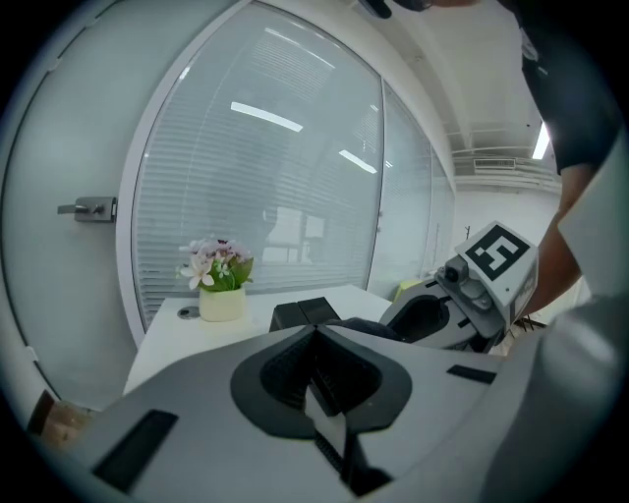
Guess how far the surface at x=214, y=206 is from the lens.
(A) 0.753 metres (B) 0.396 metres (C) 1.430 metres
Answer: B
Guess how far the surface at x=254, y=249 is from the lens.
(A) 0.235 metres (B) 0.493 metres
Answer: B
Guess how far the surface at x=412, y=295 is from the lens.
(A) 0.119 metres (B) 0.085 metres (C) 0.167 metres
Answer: C
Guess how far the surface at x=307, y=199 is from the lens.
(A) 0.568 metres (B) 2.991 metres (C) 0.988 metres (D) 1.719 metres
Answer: A
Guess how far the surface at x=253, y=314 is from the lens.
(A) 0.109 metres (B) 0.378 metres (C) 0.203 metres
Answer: B
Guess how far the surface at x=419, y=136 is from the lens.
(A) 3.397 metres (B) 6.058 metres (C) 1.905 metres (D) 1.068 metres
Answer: D
